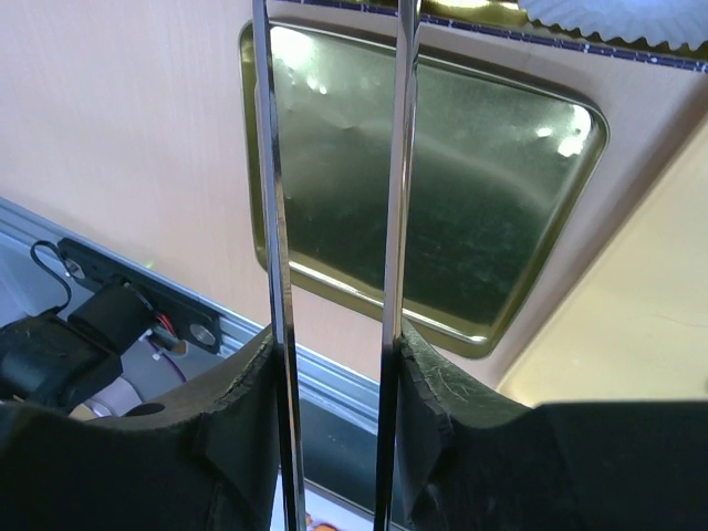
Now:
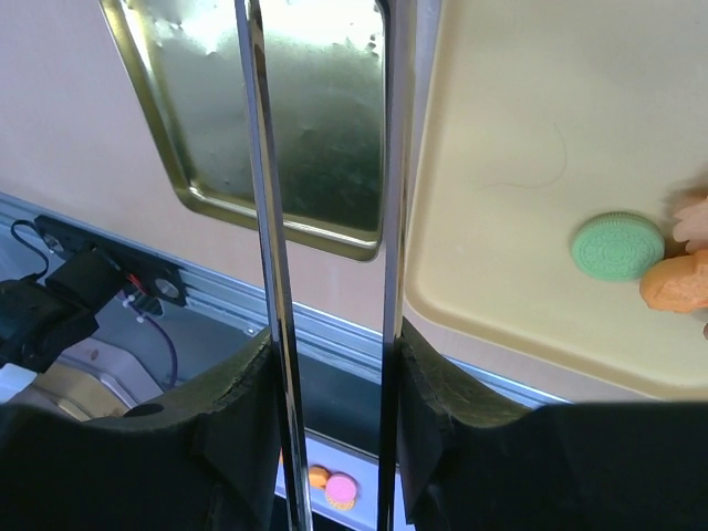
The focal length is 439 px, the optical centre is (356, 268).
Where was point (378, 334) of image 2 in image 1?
hidden
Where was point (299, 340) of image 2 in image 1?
[344, 404]
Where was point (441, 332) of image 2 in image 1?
hidden
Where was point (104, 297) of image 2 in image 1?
[130, 337]
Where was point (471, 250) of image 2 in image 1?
[593, 363]
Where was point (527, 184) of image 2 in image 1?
[690, 318]
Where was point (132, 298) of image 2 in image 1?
[152, 332]
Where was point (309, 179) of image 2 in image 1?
[425, 266]
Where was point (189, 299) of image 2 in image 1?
[223, 347]
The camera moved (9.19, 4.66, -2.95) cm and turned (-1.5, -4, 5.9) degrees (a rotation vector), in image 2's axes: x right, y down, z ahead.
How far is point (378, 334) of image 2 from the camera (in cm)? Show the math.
Match in image 1: hidden, so can't triangulate
Depth by eye ~ 39.9 cm
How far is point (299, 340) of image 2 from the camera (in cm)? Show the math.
Match in image 1: (344, 404)
Lens distortion: small
With the camera's turn undone = (344, 404) rotated by (1.5, 4, -5.9) degrees = (388, 391)
Disparity in x = 388 - 299 = 89 px
Pixels from centre = 388 - 356 = 32 px
Depth = (focal length * move right - pixels from centre * move ahead) / disparity = (439 * 9.19 - 32 * (-2.95)) / 89 = (4034.41 - (-94.4)) / 89 = 4128.81 / 89 = 46.4 cm
